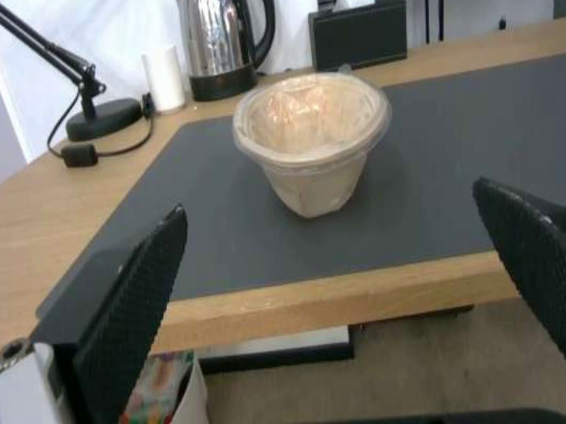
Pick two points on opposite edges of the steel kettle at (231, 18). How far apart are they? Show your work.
Real size ≈ 20.0 cm
Edge pixels: (180, 24), (274, 14)
Apparent size = √((274 - 180)² + (24 - 14)²) = 95 px
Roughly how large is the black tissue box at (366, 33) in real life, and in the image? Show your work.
Real size ≈ 20.3 cm
Edge pixels: (311, 44), (405, 26)
Apparent size = √((405 - 311)² + (44 - 26)²) = 96 px
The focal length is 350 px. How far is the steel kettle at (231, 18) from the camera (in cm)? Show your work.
Depth = focal length · real size / apparent size = 350 · 20.0 / 95 = 73.7 cm
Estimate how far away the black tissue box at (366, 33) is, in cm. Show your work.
Depth = focal length · real size / apparent size = 350 · 20.3 / 96 = 74.0 cm
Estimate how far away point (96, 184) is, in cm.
47.3
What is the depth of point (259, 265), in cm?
26.7
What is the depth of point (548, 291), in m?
0.09
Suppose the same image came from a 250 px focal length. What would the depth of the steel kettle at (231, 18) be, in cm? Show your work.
Depth = focal length · real size / apparent size = 250 · 20.0 / 95 = 52.6 cm
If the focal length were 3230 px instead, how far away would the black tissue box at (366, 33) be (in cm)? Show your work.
Depth = focal length · real size / apparent size = 3230 · 20.3 / 96 = 683.0 cm
